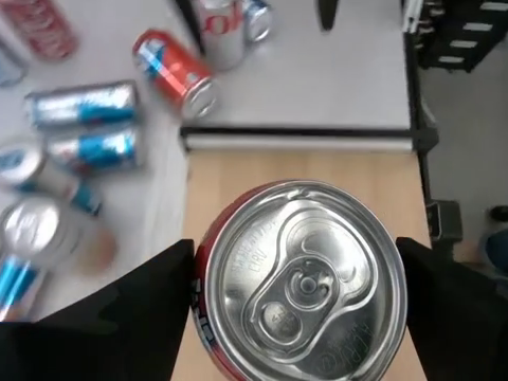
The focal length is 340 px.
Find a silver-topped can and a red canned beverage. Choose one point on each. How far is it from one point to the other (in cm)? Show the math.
Silver-topped can: pixel (21, 169), depth ≈ 30.2 cm
Red canned beverage: pixel (179, 74), depth ≈ 42.5 cm
Offset across the image ≈ 17.0 cm
Depth offset = 42.5 − 30.2 = 12.3 cm
Total distance = √(offset across the image² + depth offset²) = √(17.0² + 12.3²) = 21.0 cm
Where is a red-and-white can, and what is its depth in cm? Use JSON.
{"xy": [37, 20], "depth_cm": 43.3}
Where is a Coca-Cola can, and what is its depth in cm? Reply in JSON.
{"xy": [221, 46], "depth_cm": 46.0}
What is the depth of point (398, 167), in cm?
28.6
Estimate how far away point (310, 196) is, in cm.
9.0
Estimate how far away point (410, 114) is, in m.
0.483
